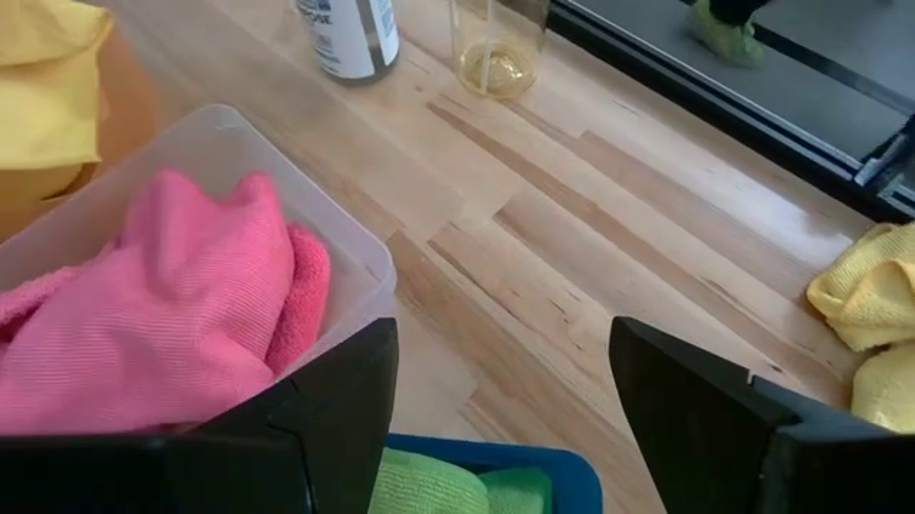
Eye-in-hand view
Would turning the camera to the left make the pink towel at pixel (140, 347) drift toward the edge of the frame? no
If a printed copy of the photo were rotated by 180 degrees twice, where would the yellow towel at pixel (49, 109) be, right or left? left
